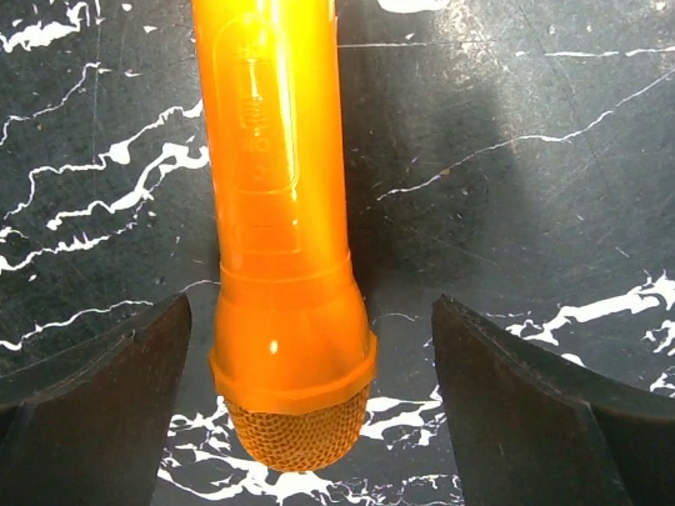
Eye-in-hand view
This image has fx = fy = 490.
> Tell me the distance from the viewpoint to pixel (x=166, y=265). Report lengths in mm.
~167 millimetres.
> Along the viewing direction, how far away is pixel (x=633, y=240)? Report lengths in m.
~0.150 metres.
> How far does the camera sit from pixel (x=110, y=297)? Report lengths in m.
~0.174 metres.
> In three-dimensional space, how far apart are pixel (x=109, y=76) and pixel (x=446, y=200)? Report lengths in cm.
~10.8 centimetres.
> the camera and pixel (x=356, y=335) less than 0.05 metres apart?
No.
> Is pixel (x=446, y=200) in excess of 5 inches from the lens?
Yes.
